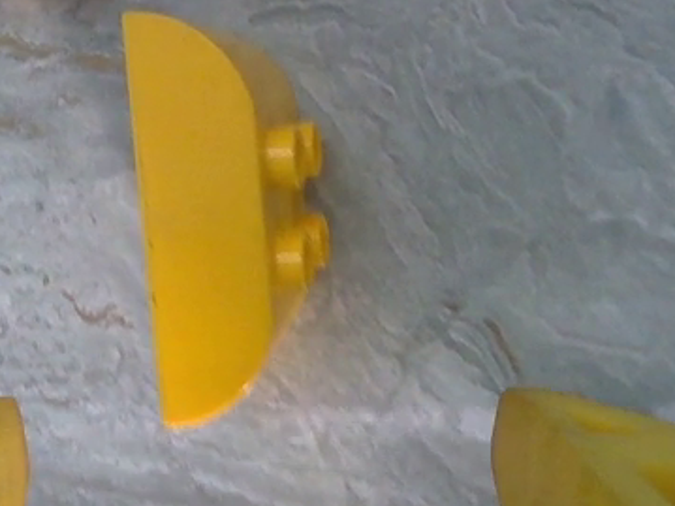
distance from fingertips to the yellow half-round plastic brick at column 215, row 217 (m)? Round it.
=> 0.03 m
